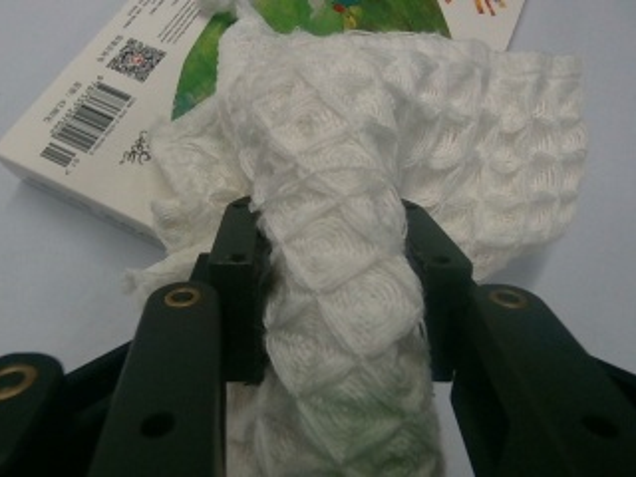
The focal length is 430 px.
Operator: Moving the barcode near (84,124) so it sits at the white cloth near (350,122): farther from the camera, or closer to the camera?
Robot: Closer
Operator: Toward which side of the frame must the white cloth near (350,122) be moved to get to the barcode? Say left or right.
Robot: Left
